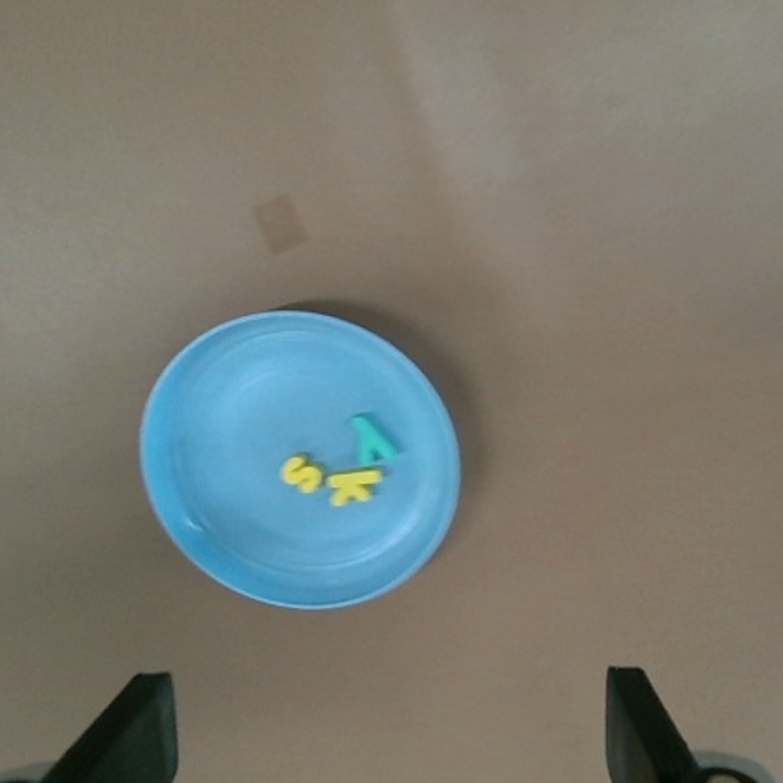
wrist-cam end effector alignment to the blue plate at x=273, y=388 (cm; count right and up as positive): -9.4, +4.8
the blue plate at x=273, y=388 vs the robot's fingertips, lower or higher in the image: higher
